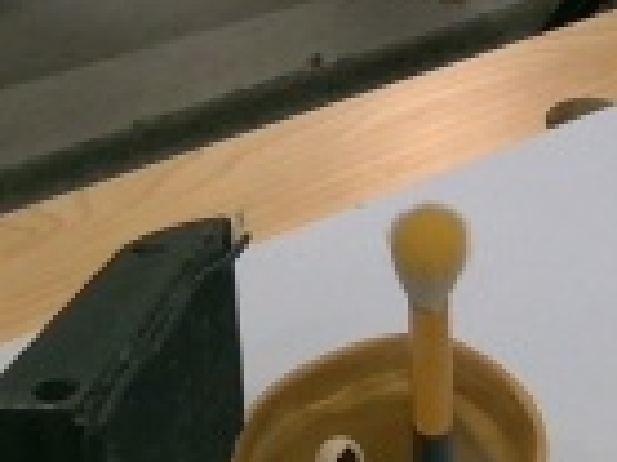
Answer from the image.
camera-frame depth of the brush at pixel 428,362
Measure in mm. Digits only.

163

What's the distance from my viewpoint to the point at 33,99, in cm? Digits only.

160.5

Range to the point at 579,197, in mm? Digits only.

401

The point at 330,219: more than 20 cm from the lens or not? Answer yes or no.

Yes

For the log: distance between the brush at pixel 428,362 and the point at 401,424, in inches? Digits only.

3.8

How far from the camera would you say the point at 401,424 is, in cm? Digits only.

25.6

